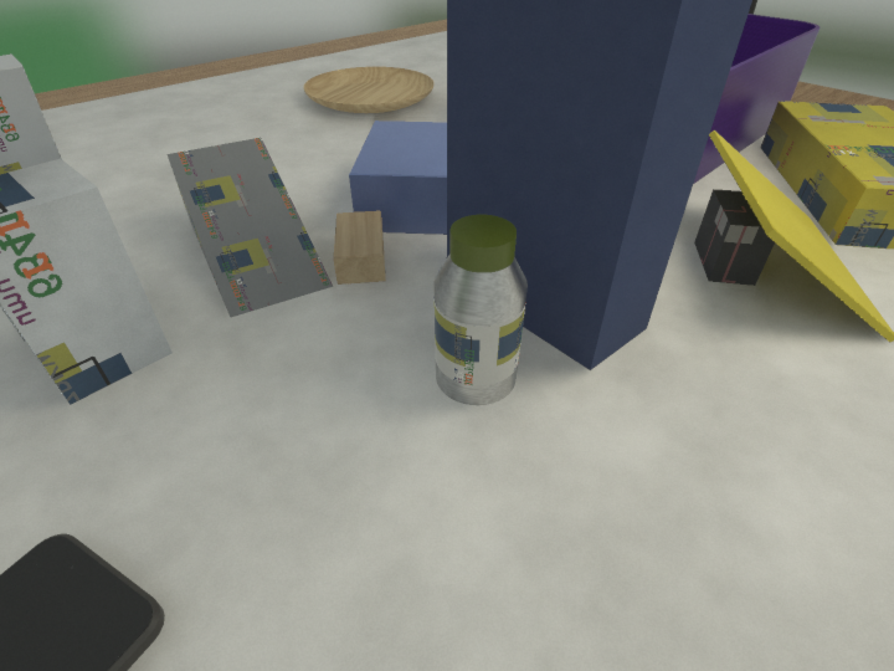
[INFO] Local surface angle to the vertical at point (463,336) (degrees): 0°
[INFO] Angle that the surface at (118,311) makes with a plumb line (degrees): 0°
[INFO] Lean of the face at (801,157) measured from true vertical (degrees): 0°
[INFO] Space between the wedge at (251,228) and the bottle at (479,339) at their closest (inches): 4 in
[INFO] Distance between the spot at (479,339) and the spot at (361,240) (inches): 6 in
